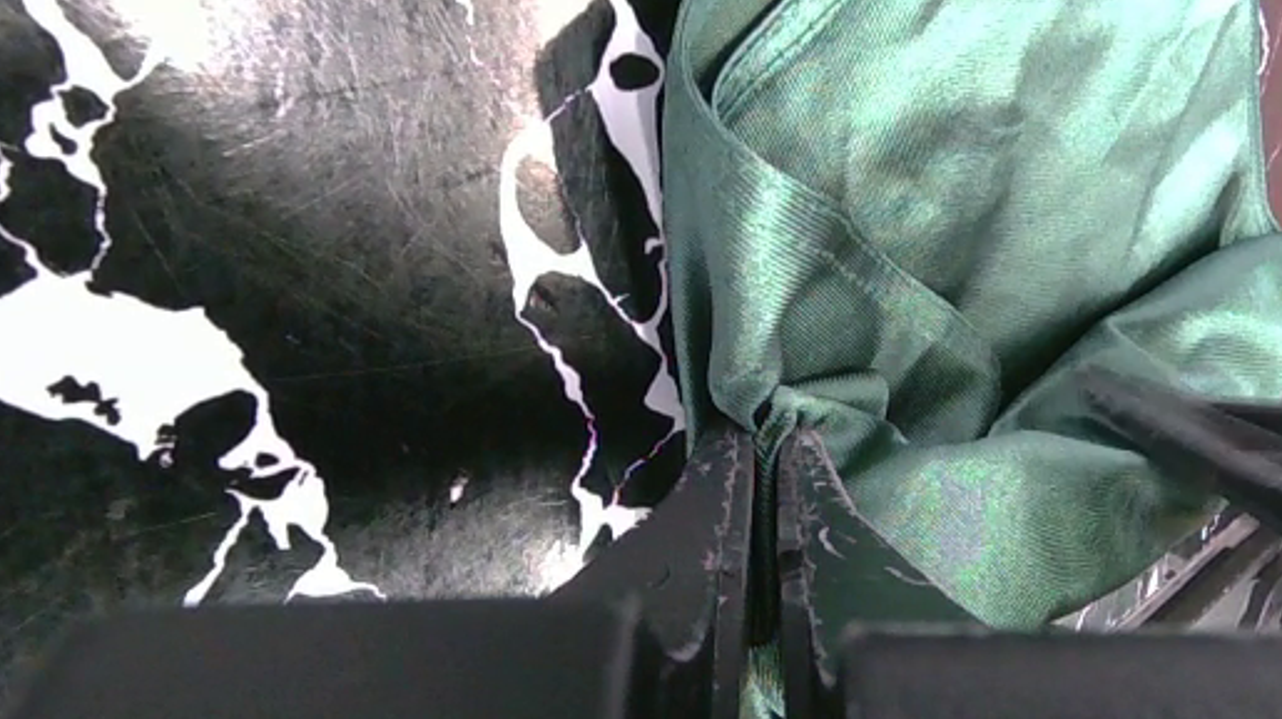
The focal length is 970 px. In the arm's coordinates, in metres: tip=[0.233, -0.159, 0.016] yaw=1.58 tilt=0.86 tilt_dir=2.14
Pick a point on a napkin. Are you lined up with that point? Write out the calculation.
Napkin: at (1006, 138)
Spot straight below the gripper: (772, 445)
Error right in the image ≈ 0.068 m
Error up in the image ≈ 0.034 m
Image right, in the arm's axes = (cos(yaw), sin(yaw)) = (cos(1.58), sin(1.58)) = (-0.009, 1.000)
Image up, in the arm's axes = (-sin(yaw), cos(yaw)) = (-1.000, -0.009)
Move = error right * image right + error up * image up = 0.068 * (-0.009, 1.000) + 0.034 * (-1.000, -0.009) = (-0.035, 0.068) m
Target = tip + move = (0.233, -0.159) + (-0.035, 0.068) = (0.198, -0.091) m
Length of the move = sqrt((-0.035)^2 + 0.068^2) = 0.076 m
Lined up (within 0.02 m)? 0.076 >= 0.02, so no
